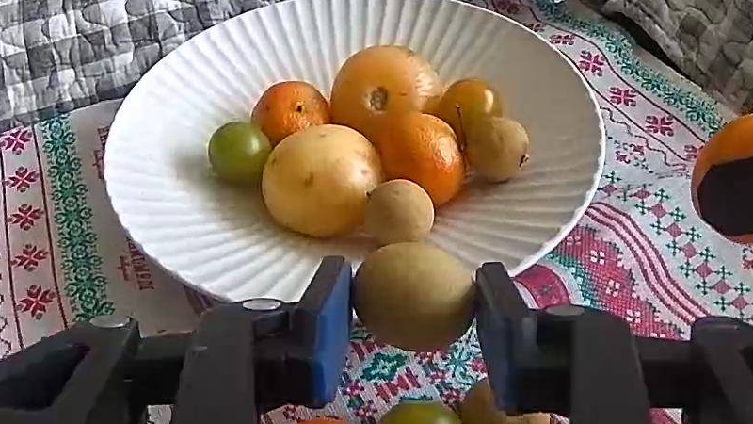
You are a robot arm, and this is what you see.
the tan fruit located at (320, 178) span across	0.04m
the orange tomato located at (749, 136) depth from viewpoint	0.16m
